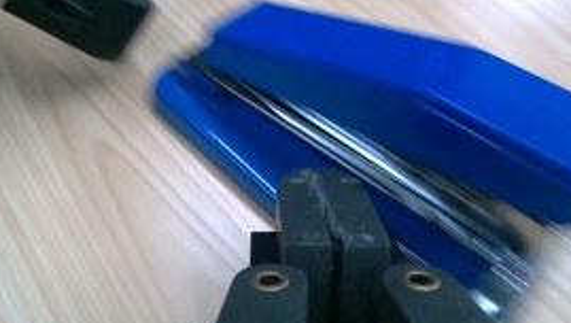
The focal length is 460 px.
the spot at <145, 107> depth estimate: 6 inches.
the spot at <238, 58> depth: 6 inches.
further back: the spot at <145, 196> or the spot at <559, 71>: The spot at <559, 71>.
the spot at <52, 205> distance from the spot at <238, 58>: 3 inches.
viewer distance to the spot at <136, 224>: 5 inches.
